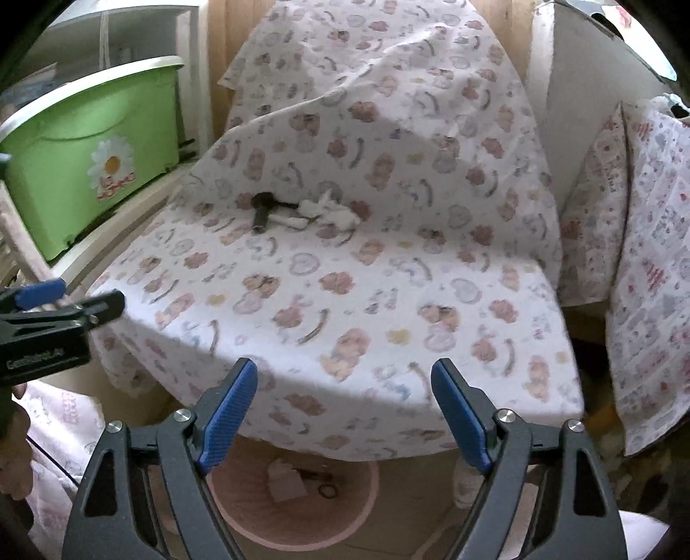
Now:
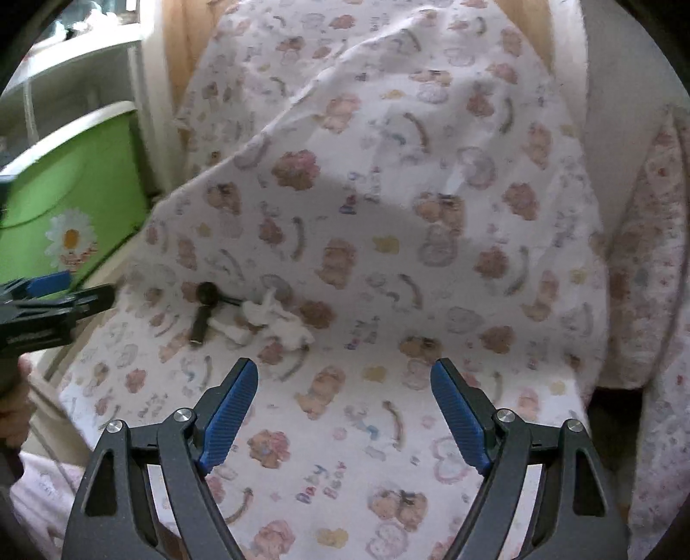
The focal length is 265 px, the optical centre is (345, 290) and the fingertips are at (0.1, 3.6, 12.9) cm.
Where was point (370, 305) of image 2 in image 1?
[398, 202]
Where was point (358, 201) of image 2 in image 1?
[401, 132]
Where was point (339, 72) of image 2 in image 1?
[384, 61]
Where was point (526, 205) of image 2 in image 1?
[495, 150]
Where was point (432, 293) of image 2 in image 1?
[439, 194]
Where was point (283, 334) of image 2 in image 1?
[336, 219]
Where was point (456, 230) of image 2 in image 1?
[455, 154]
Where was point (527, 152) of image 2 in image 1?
[497, 121]
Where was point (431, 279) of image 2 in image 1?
[439, 184]
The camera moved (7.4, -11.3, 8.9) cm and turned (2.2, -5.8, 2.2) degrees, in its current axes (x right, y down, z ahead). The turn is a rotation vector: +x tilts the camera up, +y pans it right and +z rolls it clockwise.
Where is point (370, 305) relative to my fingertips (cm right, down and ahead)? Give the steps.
Match in image 1: (398, 202)
Lens distortion: too large to triangulate
Depth by eye: about 22.2 cm
Right of the camera = (x - centre x) * depth / focal length = (370 - 345) * 22.2 / 265 = 2.1 cm
Down from the camera = (y - centre y) * depth / focal length = (305 - 290) * 22.2 / 265 = 1.3 cm
From the fingertips = (right, down, depth) - fingertips = (2.1, 1.3, 22.2) - (0.1, 3.6, 12.9) = (2.0, -2.3, 9.3) cm
Between the fingers? no
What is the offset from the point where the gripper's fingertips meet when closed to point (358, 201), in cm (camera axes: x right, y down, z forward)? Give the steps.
Match in image 1: (401, 132)
Lens distortion: too large to triangulate
Depth by eye: about 16.4 cm
Right of the camera: about 0.9 cm
Down from the camera: about -5.7 cm
From the fingertips = (right, down, depth) - fingertips = (0.9, -5.7, 16.4) - (0.1, 3.6, 12.9) = (0.8, -9.3, 3.5) cm
Between the fingers? no
